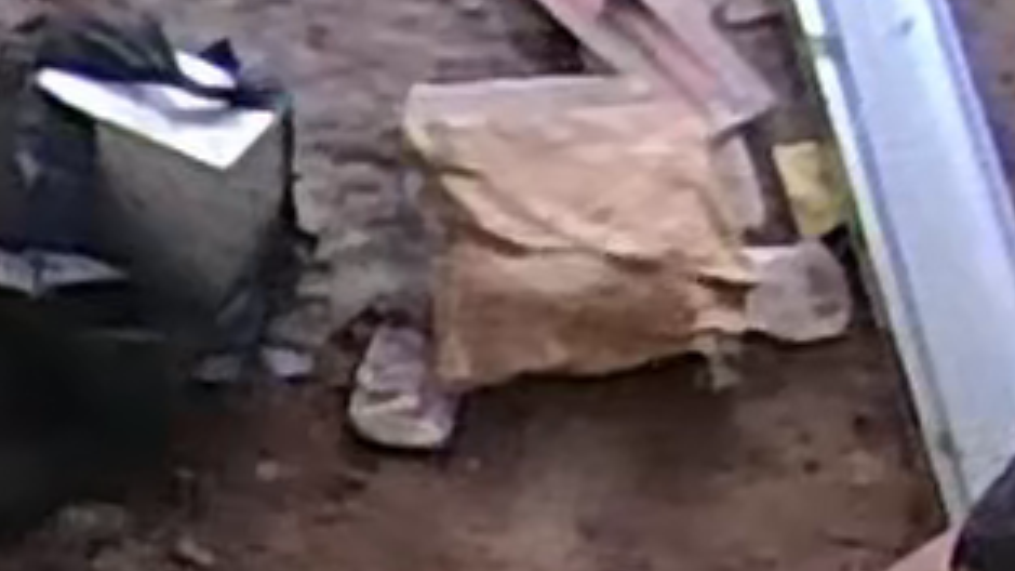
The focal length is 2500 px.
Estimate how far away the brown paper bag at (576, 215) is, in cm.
182.0
